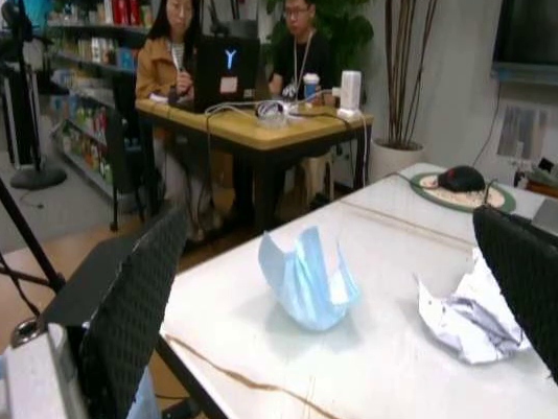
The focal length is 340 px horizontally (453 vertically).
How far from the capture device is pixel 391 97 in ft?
8.07

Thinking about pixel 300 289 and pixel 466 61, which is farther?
pixel 466 61

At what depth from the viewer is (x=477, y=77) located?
2275mm

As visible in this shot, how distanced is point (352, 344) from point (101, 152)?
10.174 feet

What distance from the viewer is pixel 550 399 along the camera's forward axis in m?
0.29

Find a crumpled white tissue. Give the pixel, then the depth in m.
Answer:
[471, 315], 0.351 m

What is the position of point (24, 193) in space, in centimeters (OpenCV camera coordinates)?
(-216.2, -9.9, 297.8)

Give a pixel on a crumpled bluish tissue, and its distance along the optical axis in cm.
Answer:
(307, 278), 33.9 cm

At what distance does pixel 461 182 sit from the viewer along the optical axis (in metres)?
0.73

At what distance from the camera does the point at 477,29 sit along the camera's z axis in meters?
2.23

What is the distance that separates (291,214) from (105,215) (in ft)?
4.67

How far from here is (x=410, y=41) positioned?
2371mm

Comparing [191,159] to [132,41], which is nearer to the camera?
[191,159]

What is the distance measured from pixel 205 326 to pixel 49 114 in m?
4.60

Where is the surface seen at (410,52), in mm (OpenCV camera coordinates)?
(1023, -912, 2571)

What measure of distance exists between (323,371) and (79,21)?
11.623 feet

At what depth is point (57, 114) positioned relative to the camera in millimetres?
3904

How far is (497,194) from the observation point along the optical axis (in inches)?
28.17

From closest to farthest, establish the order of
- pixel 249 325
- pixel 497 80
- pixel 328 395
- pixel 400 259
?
pixel 328 395, pixel 249 325, pixel 400 259, pixel 497 80
